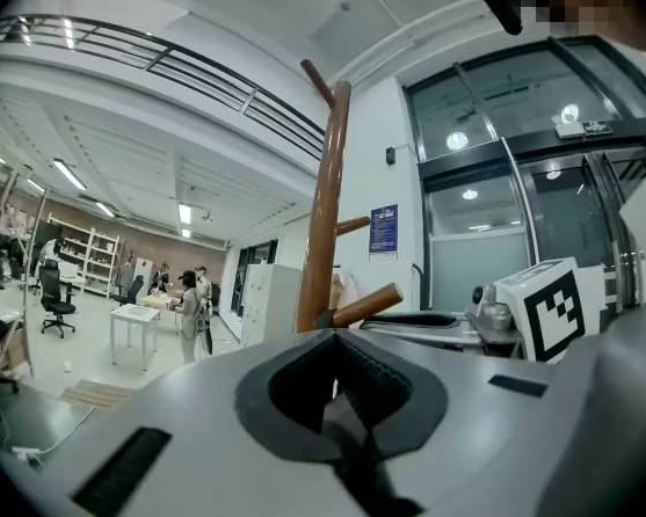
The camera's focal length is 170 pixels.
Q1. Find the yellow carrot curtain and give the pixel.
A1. no yellow carrot curtain in view

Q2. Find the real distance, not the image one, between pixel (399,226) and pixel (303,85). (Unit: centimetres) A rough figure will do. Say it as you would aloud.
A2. three hundred four centimetres

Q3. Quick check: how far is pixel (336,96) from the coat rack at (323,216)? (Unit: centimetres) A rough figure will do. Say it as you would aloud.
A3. twenty-three centimetres

